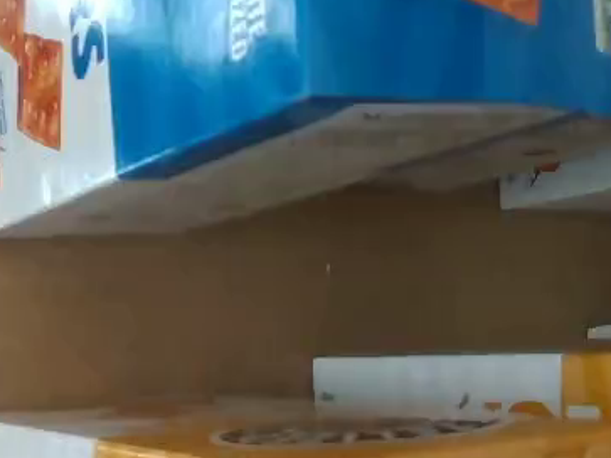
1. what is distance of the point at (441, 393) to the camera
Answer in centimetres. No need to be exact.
Approximately 31 centimetres.
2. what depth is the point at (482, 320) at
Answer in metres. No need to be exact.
0.42 metres.
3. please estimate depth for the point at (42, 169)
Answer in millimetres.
It's about 255 millimetres away.
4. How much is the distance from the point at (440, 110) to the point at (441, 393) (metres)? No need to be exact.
They're about 0.17 metres apart.
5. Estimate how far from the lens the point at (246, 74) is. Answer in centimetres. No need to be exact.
It's about 16 centimetres away.
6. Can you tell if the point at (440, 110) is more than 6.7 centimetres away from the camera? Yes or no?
yes
